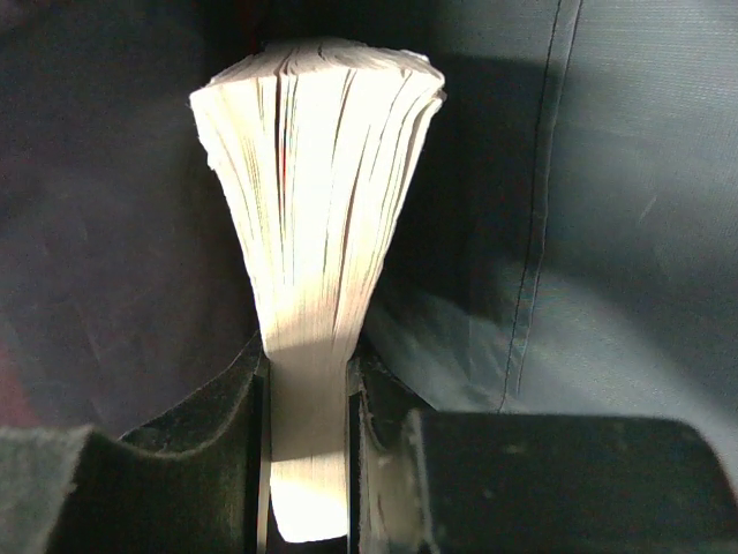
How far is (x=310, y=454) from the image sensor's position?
0.421ft

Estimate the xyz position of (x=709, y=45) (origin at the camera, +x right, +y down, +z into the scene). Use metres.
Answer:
(0.071, -0.049, 0.109)

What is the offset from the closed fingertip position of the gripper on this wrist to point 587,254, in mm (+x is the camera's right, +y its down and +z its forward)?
(81, -26, 2)

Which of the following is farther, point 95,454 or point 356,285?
point 356,285

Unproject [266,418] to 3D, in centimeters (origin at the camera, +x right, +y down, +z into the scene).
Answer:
(-2.4, 3.3, 11.4)

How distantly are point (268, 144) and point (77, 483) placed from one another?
0.074m

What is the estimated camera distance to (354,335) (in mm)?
118

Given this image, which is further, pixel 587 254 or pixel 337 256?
pixel 587 254

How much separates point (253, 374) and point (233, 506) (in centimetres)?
2.9

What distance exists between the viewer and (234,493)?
80 millimetres

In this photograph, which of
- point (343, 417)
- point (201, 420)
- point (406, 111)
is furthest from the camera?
point (343, 417)

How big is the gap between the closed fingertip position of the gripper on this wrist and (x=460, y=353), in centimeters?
9.1

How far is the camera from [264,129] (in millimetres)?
96

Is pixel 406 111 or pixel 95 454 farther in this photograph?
pixel 406 111

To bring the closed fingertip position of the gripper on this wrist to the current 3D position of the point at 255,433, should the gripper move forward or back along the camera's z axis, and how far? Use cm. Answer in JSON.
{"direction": "back", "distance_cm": 4.9}

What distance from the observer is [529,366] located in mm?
185

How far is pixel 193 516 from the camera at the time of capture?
0.057 m

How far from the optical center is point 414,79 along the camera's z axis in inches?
3.88

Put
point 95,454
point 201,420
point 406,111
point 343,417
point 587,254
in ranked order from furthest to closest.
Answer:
point 587,254
point 343,417
point 406,111
point 201,420
point 95,454

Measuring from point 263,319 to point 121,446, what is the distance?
0.074 meters

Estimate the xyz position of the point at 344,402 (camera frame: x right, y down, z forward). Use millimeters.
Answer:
(-6, 31, 123)

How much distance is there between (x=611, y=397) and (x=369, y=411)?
0.107 metres

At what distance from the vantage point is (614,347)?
15.3 cm

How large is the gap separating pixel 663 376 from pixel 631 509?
0.131 m

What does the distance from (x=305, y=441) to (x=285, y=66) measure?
89 mm

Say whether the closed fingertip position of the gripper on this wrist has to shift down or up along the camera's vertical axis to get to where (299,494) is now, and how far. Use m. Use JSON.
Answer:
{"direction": "down", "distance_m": 0.040}

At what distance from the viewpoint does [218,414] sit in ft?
0.262
